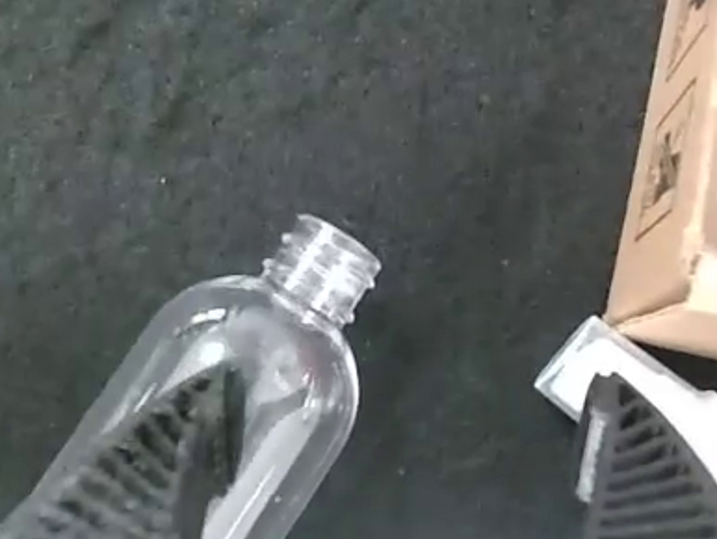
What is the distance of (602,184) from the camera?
0.561ft

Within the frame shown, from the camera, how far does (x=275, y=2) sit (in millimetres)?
183

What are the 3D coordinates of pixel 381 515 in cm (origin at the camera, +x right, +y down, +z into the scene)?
(0.5, 4.8, 16.6)

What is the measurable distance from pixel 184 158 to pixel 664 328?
10.1 cm

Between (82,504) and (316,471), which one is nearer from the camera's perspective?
(82,504)

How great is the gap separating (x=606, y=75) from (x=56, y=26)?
0.392 ft

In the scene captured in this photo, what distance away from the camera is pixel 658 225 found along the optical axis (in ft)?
0.450

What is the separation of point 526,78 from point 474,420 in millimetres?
70

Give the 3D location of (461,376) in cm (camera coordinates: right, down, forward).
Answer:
(2.0, 2.1, 16.8)

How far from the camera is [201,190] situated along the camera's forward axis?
0.179m

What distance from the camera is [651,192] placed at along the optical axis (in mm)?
150

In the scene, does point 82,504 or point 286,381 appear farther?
point 286,381

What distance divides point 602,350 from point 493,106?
54mm

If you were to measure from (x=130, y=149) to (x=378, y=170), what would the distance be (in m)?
0.054

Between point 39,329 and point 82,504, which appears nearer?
point 82,504

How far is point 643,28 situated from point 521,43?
0.95 inches

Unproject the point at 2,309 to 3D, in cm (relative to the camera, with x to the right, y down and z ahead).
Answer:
(-7.7, 0.9, 17.9)

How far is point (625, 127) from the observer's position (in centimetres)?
17.2

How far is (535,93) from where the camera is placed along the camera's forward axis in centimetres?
17.5

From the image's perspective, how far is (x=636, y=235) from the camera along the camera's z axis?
0.509 ft

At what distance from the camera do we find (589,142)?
172 mm
